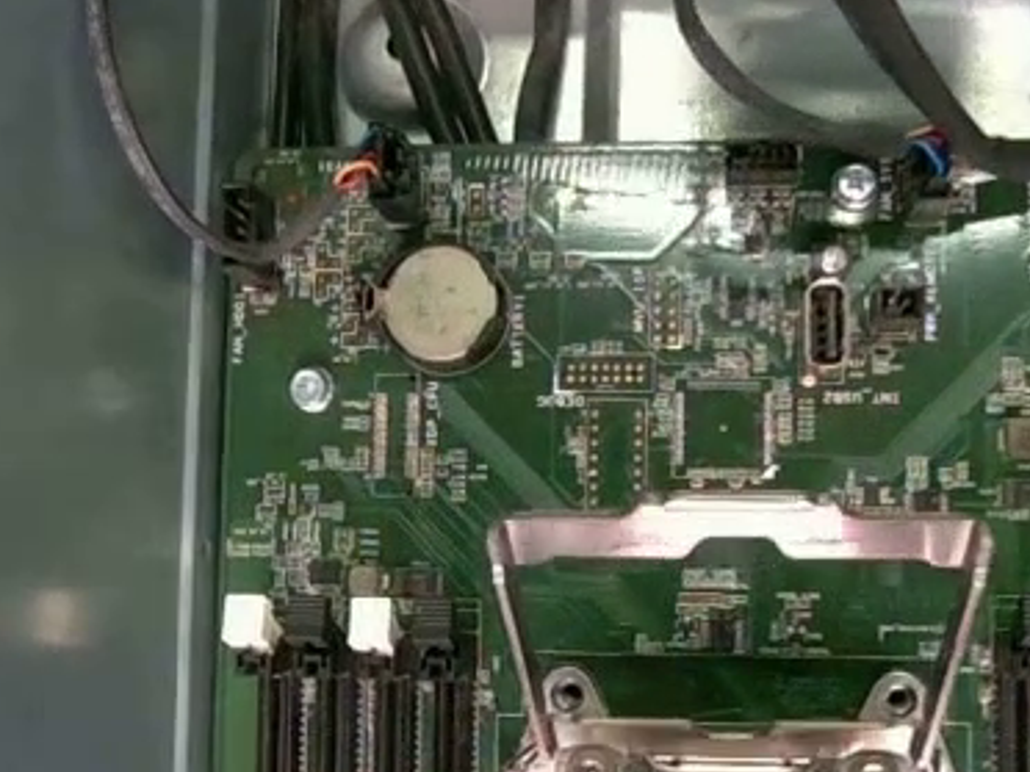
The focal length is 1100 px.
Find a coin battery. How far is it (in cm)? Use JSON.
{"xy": [447, 302], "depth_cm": 18.6}
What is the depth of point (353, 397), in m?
0.193
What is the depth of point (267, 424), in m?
0.194
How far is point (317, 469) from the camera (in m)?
0.193
